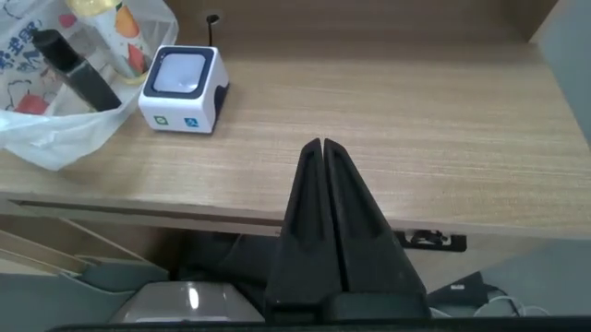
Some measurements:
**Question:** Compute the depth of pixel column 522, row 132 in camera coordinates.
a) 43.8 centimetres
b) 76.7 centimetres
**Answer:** a

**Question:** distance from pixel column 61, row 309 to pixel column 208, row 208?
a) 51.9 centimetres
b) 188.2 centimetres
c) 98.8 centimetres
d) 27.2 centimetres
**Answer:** c

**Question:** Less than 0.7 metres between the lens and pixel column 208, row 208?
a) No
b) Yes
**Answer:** b

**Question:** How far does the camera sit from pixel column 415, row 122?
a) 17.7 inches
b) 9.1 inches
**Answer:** a

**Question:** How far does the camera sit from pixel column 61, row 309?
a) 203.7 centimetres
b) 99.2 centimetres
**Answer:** b

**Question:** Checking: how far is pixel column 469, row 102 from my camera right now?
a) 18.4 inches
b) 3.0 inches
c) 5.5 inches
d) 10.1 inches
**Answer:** a

